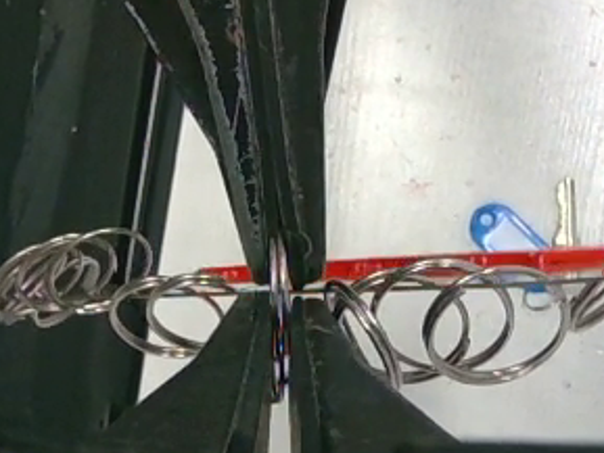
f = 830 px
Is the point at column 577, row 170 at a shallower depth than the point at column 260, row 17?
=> Nope.
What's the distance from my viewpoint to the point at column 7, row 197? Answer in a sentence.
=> The camera is 444 millimeters from the point at column 7, row 197.
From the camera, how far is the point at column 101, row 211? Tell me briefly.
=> Close to 431 millimeters.
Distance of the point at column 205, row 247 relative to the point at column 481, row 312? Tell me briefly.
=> Roughly 139 millimeters.
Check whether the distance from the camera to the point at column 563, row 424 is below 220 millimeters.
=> Nope.
